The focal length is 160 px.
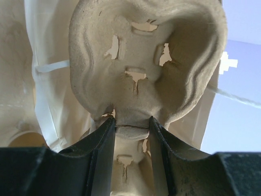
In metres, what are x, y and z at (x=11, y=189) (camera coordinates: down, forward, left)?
(0.016, 0.029, 0.022)

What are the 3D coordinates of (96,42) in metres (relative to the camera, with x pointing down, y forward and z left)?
(-0.045, 0.124, 0.029)

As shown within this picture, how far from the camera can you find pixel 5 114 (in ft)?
0.85

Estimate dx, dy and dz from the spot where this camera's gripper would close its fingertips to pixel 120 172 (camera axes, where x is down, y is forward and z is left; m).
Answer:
(0.058, 0.018, 0.013)

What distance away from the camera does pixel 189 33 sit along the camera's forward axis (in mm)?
122

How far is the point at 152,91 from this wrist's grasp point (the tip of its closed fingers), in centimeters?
3.3

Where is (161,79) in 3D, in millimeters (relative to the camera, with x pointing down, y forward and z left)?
(-20, 156, -27)

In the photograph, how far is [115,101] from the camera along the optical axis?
14.3cm

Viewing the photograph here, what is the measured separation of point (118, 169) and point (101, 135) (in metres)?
0.09

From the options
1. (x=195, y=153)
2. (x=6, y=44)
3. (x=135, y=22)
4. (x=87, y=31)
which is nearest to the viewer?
(x=195, y=153)

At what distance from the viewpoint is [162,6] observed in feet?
0.35

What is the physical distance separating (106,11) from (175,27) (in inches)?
2.18

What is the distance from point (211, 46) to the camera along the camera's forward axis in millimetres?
111

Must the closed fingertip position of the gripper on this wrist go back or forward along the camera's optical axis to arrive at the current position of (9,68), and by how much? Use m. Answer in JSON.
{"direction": "forward", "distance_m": 0.093}

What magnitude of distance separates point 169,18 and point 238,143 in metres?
0.65

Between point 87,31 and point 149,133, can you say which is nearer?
point 87,31

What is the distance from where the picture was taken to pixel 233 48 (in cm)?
69.9

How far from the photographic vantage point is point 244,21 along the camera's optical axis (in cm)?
59.0

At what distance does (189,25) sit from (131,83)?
0.07 meters

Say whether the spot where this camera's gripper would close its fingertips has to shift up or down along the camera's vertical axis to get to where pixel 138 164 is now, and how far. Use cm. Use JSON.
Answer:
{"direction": "down", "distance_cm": 5.1}

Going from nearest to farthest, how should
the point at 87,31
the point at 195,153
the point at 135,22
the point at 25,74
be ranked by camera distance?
the point at 195,153 < the point at 87,31 < the point at 135,22 < the point at 25,74

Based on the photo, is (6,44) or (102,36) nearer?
(102,36)

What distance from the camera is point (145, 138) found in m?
0.15

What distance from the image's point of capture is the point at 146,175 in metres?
0.17

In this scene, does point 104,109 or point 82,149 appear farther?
point 104,109

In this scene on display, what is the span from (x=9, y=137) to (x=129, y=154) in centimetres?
23.9
